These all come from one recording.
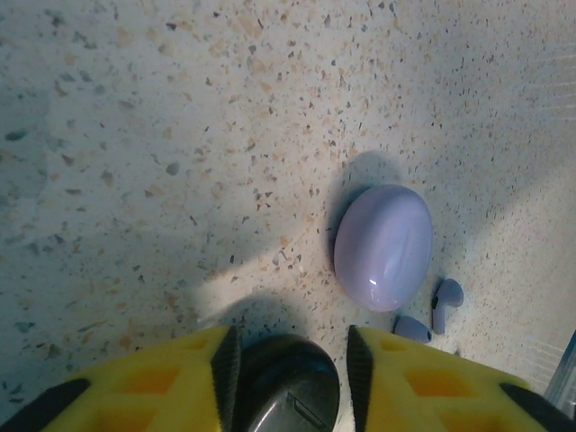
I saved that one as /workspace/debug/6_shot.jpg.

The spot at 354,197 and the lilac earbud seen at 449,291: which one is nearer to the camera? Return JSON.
{"answer": "spot at 354,197"}
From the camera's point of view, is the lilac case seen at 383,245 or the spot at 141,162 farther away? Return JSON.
{"answer": "lilac case seen at 383,245"}
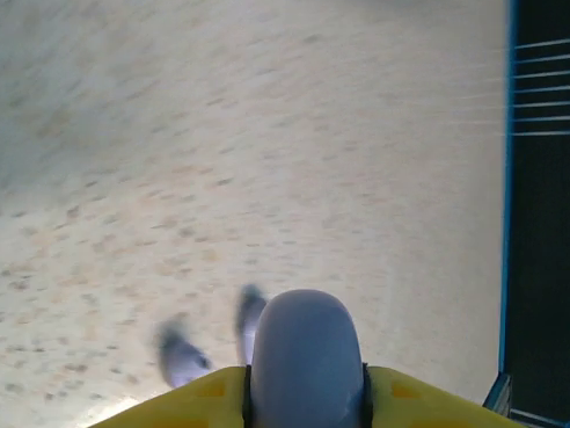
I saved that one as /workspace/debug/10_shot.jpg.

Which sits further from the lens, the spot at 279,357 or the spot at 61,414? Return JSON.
{"answer": "spot at 61,414"}
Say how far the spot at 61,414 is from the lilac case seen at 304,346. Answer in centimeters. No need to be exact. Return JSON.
{"answer_cm": 11}
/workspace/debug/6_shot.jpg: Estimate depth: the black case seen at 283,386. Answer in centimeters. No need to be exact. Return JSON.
{"answer_cm": 10}
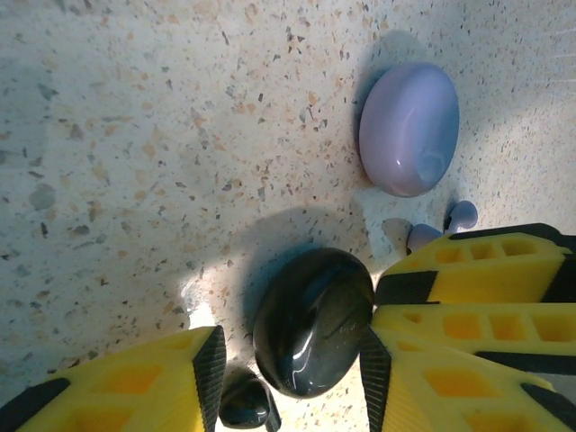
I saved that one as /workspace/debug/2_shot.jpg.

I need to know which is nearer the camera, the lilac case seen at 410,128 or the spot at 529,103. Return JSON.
{"answer": "lilac case seen at 410,128"}
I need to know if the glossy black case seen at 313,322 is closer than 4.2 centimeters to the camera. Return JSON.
{"answer": false}
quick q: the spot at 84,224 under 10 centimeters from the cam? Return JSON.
{"answer": true}
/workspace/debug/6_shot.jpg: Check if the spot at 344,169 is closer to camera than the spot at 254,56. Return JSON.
{"answer": false}
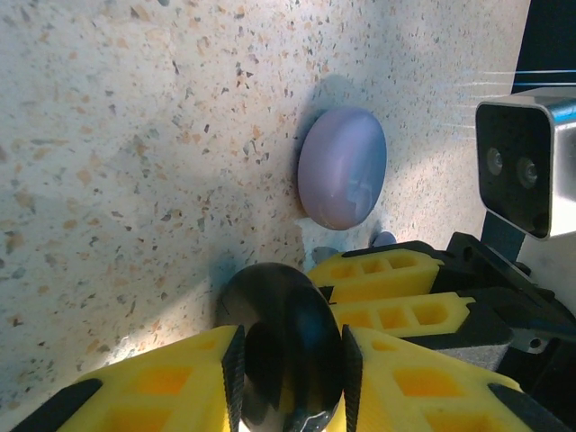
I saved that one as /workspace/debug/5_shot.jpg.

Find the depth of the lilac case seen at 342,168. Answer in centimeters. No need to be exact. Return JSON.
{"answer_cm": 13}
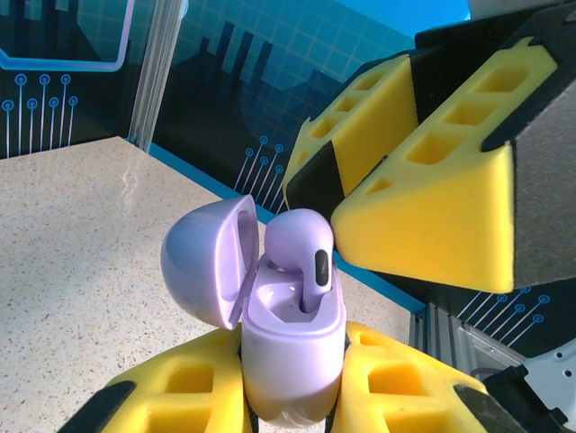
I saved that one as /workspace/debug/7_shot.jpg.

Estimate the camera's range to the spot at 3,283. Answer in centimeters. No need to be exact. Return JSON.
{"answer_cm": 38}
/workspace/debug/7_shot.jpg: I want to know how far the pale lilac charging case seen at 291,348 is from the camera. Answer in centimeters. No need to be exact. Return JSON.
{"answer_cm": 6}
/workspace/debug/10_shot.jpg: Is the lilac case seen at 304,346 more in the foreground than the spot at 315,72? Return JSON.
{"answer": true}
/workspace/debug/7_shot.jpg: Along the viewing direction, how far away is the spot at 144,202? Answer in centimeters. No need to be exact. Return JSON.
{"answer_cm": 60}
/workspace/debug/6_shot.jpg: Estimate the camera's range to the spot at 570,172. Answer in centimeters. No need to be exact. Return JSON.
{"answer_cm": 38}
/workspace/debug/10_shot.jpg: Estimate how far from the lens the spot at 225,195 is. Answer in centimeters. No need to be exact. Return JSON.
{"answer_cm": 19}
